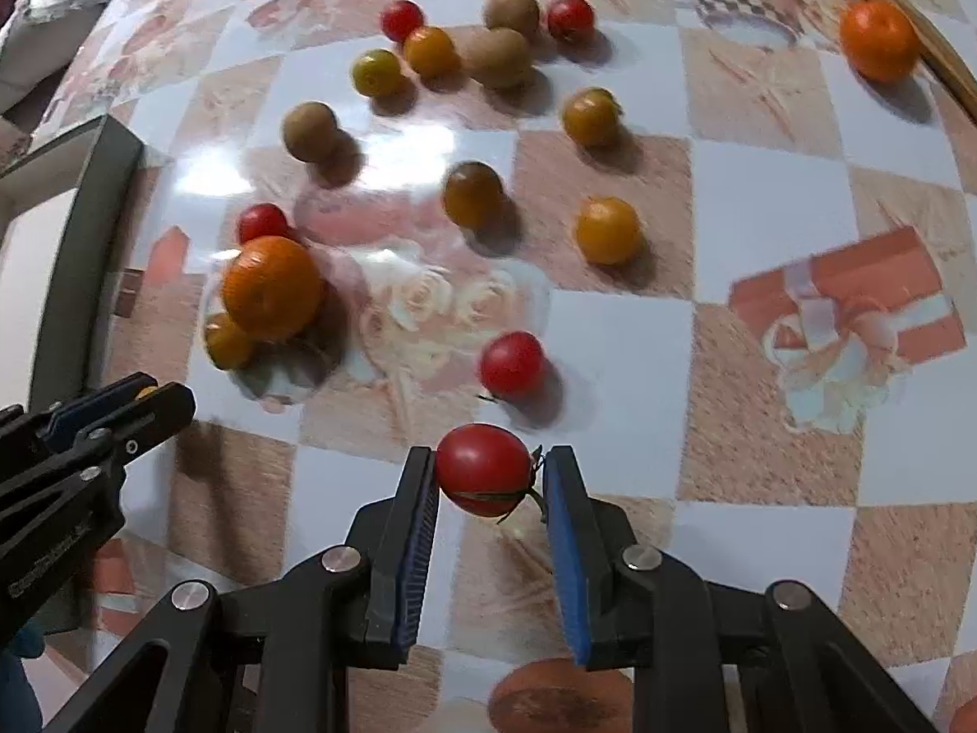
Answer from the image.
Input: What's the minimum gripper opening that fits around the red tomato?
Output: 2.3 centimetres
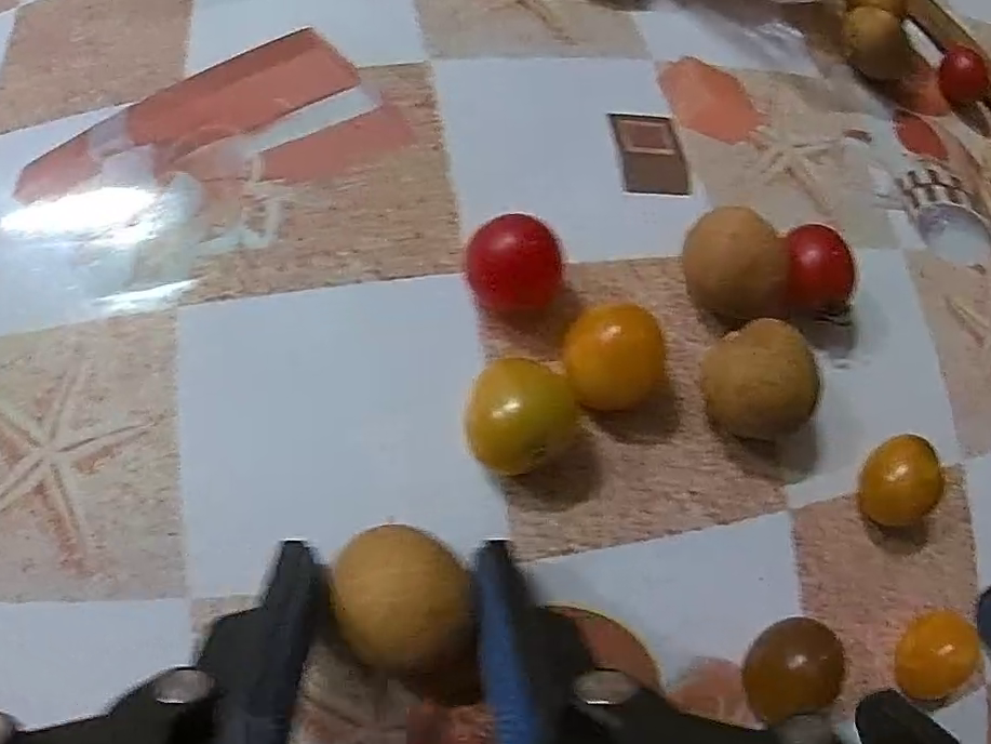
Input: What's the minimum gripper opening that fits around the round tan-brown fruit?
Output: 2.4 centimetres
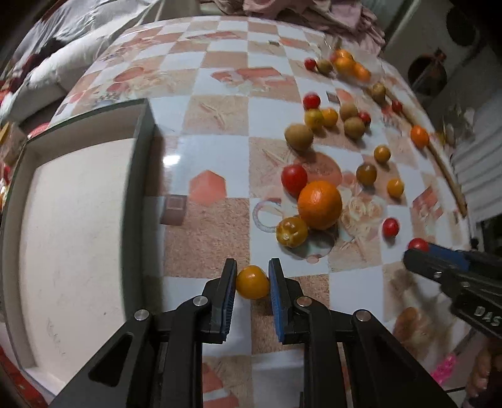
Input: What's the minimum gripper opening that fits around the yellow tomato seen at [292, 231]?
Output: 2.4 centimetres
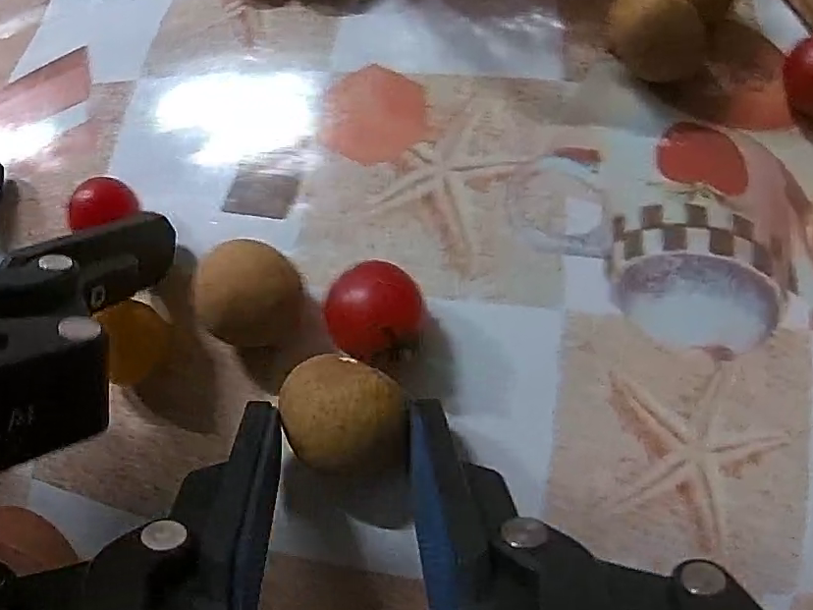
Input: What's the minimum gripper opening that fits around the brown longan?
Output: 2.6 centimetres
